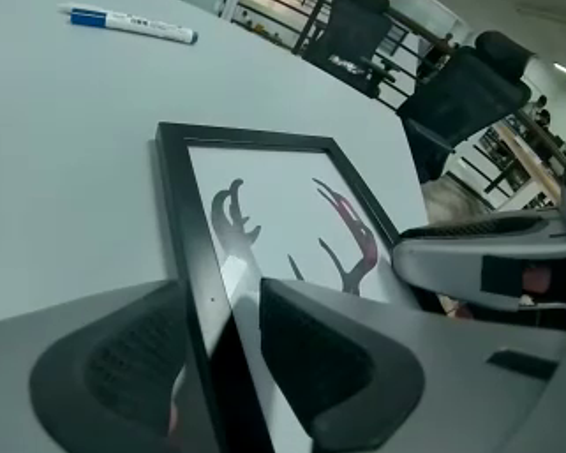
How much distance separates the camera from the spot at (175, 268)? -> Approximately 0.118 m.
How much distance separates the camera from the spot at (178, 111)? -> Approximately 0.173 m.
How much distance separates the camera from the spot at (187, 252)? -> Approximately 0.113 m.
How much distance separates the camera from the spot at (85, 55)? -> Approximately 0.153 m.
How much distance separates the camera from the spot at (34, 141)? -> Approximately 0.103 m.
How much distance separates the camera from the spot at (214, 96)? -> Approximately 0.206 m.
